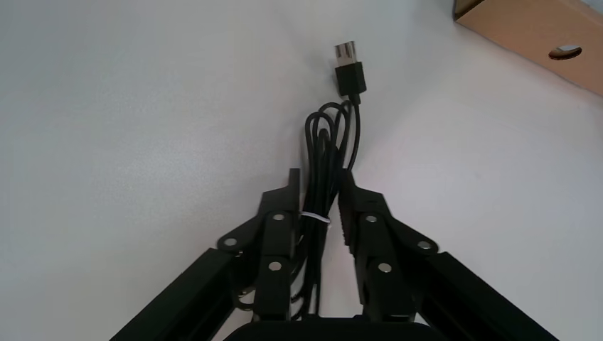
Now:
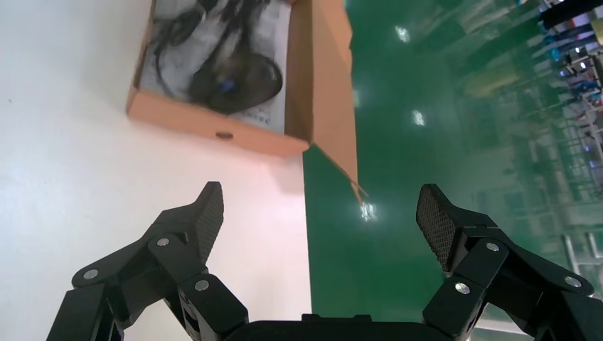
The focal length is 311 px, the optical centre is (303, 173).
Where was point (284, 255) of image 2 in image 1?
out of view
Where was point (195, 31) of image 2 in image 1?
out of view
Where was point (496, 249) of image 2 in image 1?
on the gripper
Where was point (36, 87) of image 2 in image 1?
out of view
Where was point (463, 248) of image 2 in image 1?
on the gripper
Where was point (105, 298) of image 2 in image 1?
on the gripper
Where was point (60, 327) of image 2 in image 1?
on the gripper
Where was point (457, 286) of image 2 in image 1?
on the gripper
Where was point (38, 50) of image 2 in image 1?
out of view
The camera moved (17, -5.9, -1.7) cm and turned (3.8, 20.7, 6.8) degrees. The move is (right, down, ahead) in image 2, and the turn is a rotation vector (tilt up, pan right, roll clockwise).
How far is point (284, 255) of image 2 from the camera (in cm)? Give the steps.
Same point in image 1: out of view, so can't triangulate
Estimated depth ~ 33.7 cm
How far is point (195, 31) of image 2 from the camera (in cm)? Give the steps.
Same point in image 1: out of view, so can't triangulate
Estimated depth ~ 33.4 cm
